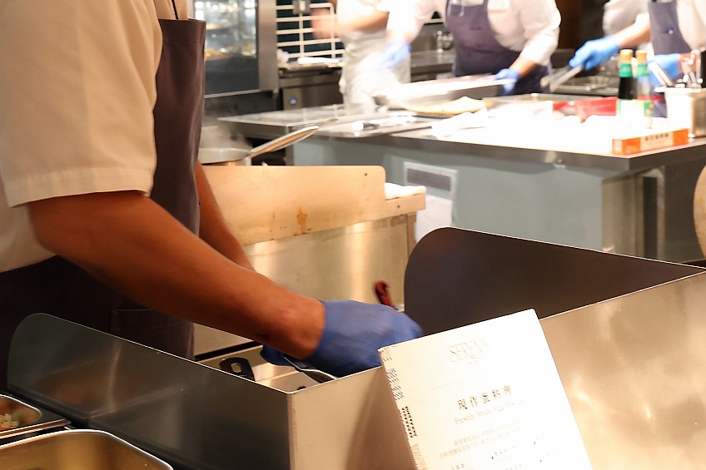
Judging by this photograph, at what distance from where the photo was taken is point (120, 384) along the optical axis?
1253 mm

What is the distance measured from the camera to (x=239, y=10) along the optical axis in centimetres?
611

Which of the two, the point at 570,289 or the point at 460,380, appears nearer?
the point at 460,380

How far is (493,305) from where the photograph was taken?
1637 mm

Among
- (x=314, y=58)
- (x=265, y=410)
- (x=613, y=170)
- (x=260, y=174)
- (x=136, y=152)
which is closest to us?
(x=265, y=410)

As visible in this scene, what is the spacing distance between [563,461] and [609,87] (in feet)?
16.3

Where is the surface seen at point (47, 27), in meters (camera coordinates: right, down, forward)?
(-0.32, -0.21, 1.27)

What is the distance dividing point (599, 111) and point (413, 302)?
308cm

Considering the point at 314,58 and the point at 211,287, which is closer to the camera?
the point at 211,287

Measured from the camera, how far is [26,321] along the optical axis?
1403 mm

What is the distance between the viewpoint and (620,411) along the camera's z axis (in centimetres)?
130

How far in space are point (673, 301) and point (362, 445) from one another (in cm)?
45

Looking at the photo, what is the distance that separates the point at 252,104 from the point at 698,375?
16.4ft

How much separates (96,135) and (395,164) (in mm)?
3342

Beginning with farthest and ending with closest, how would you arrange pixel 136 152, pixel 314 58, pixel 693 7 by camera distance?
pixel 314 58 → pixel 693 7 → pixel 136 152

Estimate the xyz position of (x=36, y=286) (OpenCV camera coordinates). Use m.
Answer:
(-0.39, 0.06, 1.51)

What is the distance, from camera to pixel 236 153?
2.72 metres

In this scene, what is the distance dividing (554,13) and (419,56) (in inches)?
48.9

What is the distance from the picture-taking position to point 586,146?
403 cm

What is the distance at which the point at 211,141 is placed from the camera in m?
4.56

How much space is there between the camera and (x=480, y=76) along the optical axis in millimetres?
6115

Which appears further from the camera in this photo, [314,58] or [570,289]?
[314,58]

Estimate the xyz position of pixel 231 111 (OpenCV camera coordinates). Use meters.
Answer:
(-0.60, -0.61, 6.11)
